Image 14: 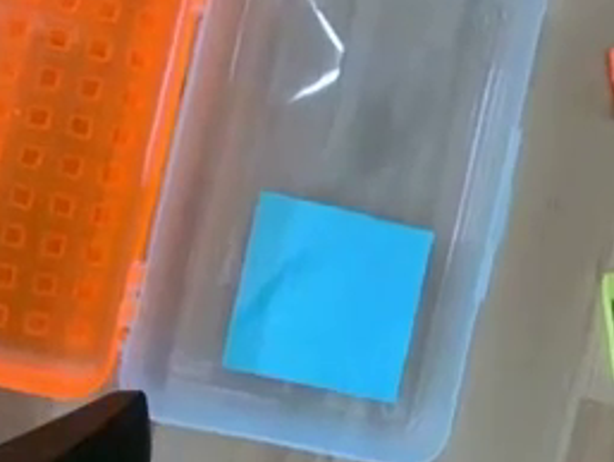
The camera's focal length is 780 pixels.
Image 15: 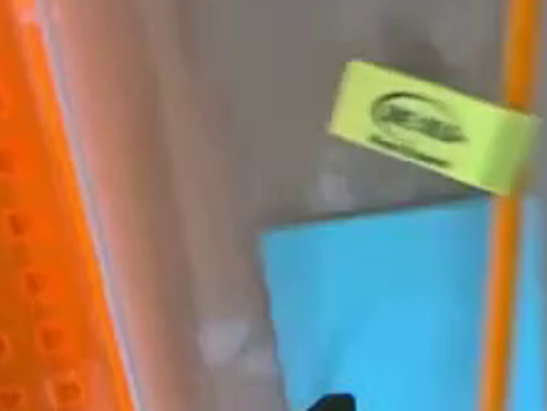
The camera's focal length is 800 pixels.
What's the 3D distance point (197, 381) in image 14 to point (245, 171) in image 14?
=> 9.3 cm
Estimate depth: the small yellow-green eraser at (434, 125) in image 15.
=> 19.9 cm
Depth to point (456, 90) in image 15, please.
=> 21.7 cm
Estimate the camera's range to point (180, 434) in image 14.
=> 33.9 cm
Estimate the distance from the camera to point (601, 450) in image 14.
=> 33.5 cm
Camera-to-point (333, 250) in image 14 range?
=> 32.9 cm
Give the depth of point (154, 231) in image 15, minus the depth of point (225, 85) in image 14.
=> -11.5 cm
